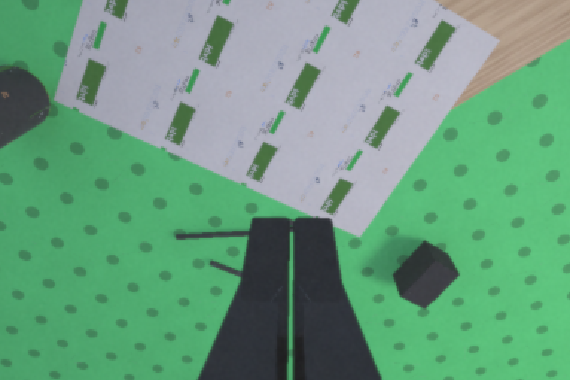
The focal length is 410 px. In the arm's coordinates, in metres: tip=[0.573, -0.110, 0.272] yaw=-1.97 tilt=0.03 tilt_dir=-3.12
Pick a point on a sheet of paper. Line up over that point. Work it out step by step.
Sheet of paper: pixel (262, 46)
Going straight down, the gripper lands at: (289, 58)
Gap right in the picture ≈ -0.021 m
Gap up in the picture ≈ 0.009 m
Picture right, in the arm's axes = (cos(yaw), sin(yaw)) = (cos(-1.97), sin(-1.97)) = (-0.389, -0.921)
Picture up, in the arm's axes = (-sin(yaw), cos(yaw)) = (0.921, -0.389)
Move = gap right × picture right + gap up × picture up = -0.021 × (-0.389, -0.921) + 0.009 × (0.921, -0.389) = (0.016, 0.016) m
New position = tip + move = (0.573, -0.110) + (0.016, 0.016) = (0.589, -0.094) m
Distance to move = √(0.016² + 0.016²) = 0.023 m
Already lined up (within 0.02 m)? 0.023 ≥ 0.02, so no
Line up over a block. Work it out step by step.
Block: pixel (424, 274)
Going straight down, the gripper lands at: (289, 58)
Gap right in the picture ≈ 0.125 m
Gap up in the picture ≈ -0.191 m
Picture right, in the arm's axes = (cos(yaw), sin(yaw)) = (cos(-1.97), sin(-1.97)) = (-0.389, -0.921)
Picture up, in the arm's axes = (-sin(yaw), cos(yaw)) = (0.921, -0.389)
Move = gap right × picture right + gap up × picture up = 0.125 × (-0.389, -0.921) + (-0.191) × (0.921, -0.389) = (-0.225, -0.041) m
New position = tip + move = (0.573, -0.110) + (-0.225, -0.041) = (0.348, -0.151) m
Distance to move = √((-0.225)² + (-0.041)²) = 0.229 m
Already lined up (within 0.02 m)? 0.229 ≥ 0.02, so no
